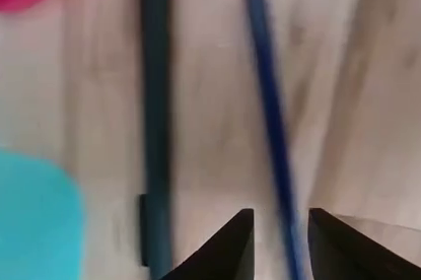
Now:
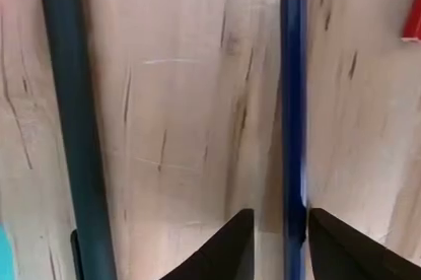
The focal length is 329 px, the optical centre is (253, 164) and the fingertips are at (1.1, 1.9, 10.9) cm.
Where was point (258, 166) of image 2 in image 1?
[311, 150]
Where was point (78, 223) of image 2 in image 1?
[147, 187]
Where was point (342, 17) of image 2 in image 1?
[405, 12]
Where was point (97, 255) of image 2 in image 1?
[161, 218]
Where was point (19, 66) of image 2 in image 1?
[106, 43]
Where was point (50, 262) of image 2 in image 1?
[119, 221]
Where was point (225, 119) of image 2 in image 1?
[287, 102]
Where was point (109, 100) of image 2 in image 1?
[181, 81]
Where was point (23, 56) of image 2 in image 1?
[111, 34]
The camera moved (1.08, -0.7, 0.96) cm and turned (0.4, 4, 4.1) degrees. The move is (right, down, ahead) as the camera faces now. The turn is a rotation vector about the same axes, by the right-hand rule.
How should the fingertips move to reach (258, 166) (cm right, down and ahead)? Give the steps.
Match in image 1: (311, 150)
Lens distortion: small
Corrected for the turn = (311, 150) rotated by (-0.4, -4, -4.1) degrees = (287, 149)
Disparity in x = 287 - 258 = 29 px
Pixels from centre = 287 - 253 = 34 px
Depth = (focal length · move right - pixels from centre · move ahead) / disparity = (329 · 1.08 - 34 · 0.96) / 29 = (355.32 - 32.64) / 29 = 322.68 / 29 = 11.1 cm
Right of the camera = (x - centre x) · depth / focal length = (258 - 253) · 11.1 / 329 = 0.2 cm
Down from the camera = (y - centre y) · depth / focal length = (166 - 164) · 11.1 / 329 = 0.1 cm
Offset = (right, down, depth) - fingertips = (0.2, 0.1, 11.1) - (1.1, 1.9, 10.9) = (-0.9, -1.8, 0.2) cm
Between the fingers? maybe
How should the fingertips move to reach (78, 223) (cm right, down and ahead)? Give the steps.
Match in image 1: (147, 187)
Lens distortion: small
Corrected for the turn = (147, 187) rotated by (-0.4, -4, -4.1) degrees = (123, 198)
Disparity in x = 123 - 78 = 45 px
Pixels from centre = 123 - 253 = -130 px
Depth = (focal length · move right - pixels from centre · move ahead) / disparity = (329 · 1.08 - (-130) · 0.96) / 45 = (355.32 - (-124.8)) / 45 = 480.12 / 45 = 10.7 cm
Right of the camera = (x - centre x) · depth / focal length = (78 - 253) · 10.7 / 329 = -5.7 cm
Down from the camera = (y - centre y) · depth / focal length = (223 - 164) · 10.7 / 329 = 1.9 cm
Offset = (right, down, depth) - fingertips = (-5.7, 1.9, 10.7) - (1.1, 1.9, 10.9) = (-6.8, 0.0, -0.2) cm
Between the fingers? no
